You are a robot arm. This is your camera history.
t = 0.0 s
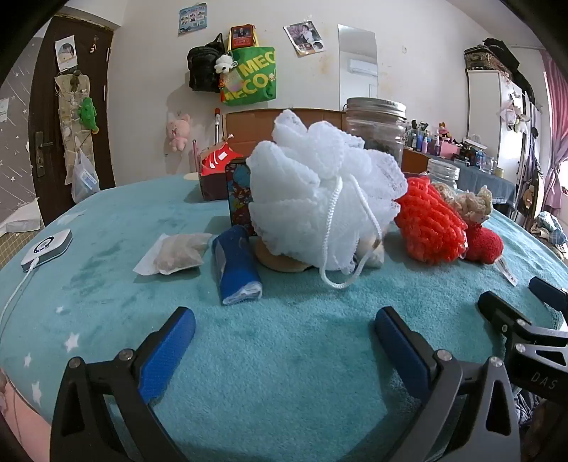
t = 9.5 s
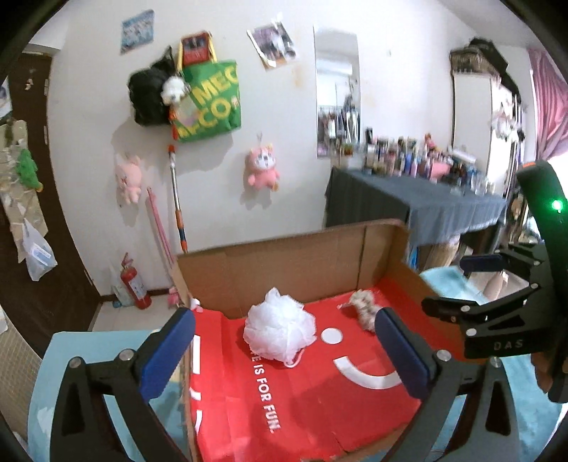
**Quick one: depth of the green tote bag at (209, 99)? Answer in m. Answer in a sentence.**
That's 0.744 metres.

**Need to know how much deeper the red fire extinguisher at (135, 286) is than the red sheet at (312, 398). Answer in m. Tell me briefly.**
Roughly 0.981 metres.

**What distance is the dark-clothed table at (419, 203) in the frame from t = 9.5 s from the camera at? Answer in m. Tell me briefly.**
Looks like 0.725 metres.

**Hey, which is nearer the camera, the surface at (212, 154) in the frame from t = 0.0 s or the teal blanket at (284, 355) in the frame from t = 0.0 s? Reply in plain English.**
The teal blanket at (284, 355) in the frame from t = 0.0 s.

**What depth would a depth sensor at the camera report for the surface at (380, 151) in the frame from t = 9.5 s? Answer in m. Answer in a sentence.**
The depth is 1.008 metres.

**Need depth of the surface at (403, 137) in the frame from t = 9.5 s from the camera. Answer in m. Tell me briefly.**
Estimated at 1.150 metres.

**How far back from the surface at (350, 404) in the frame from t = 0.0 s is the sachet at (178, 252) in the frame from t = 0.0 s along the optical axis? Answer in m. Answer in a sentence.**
Depth difference is 0.078 metres.

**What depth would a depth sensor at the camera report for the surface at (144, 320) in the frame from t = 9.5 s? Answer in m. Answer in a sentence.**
It's 1.195 metres away.

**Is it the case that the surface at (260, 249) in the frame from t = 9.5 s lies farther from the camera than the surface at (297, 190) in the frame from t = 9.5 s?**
Nope

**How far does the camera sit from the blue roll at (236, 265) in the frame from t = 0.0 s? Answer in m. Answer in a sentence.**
It's roughly 0.134 metres from the lens.

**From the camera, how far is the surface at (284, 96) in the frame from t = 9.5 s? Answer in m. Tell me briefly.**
Estimated at 0.975 metres.

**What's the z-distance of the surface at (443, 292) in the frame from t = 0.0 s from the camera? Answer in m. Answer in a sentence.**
I'd say 0.122 metres.

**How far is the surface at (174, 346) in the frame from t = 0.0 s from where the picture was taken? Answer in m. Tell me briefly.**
0.081 metres or so.

